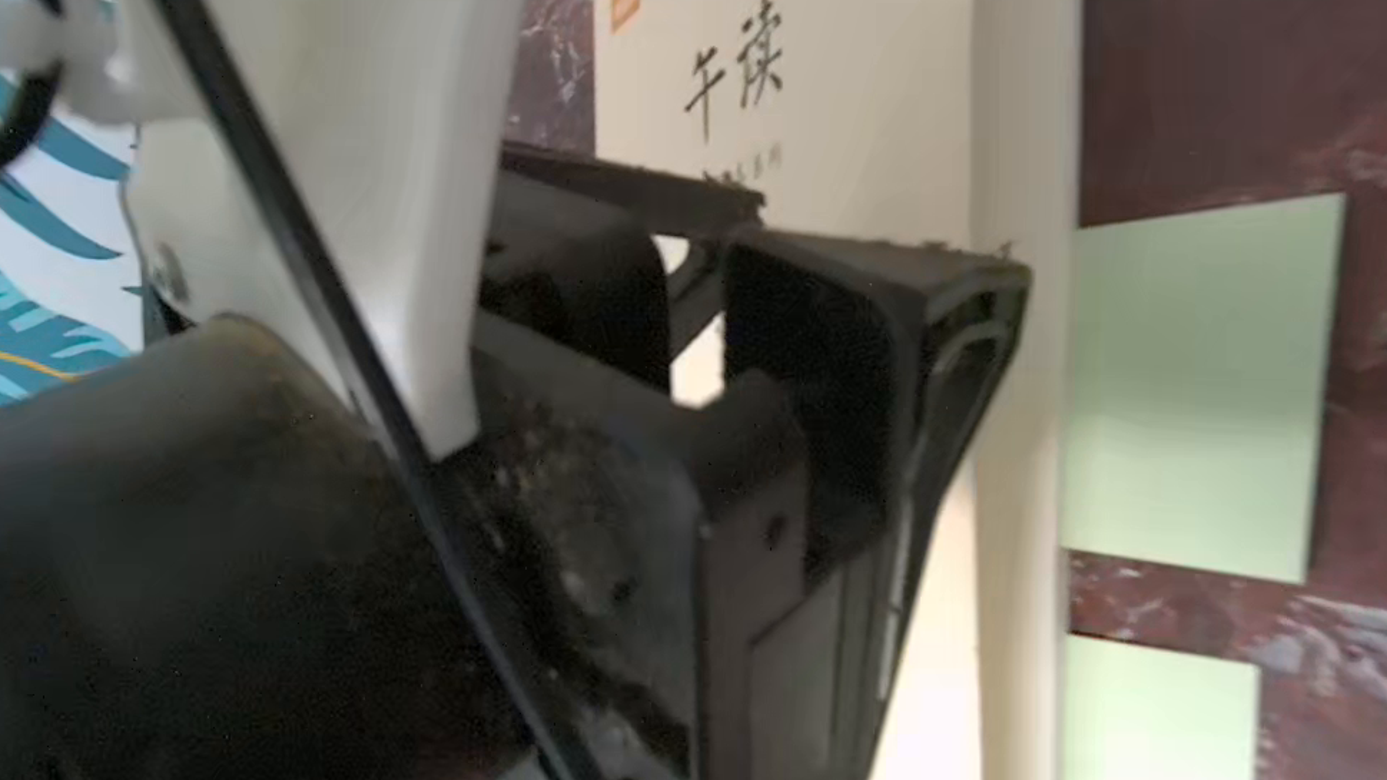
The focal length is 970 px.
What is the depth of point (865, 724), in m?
0.112
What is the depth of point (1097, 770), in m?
0.170
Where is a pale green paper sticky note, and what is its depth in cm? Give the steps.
Pixel: (1201, 298)
Edges: (1070, 364), (1322, 389)
Span in the image = √((1322 - 1070)² + (389 - 364)²) = 253 px
Physical span ≈ 3.9 cm
Depth = focal length × physical span / span in the image = 970 × 3.9 / 253 = 15.0 cm
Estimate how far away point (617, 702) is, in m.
0.092
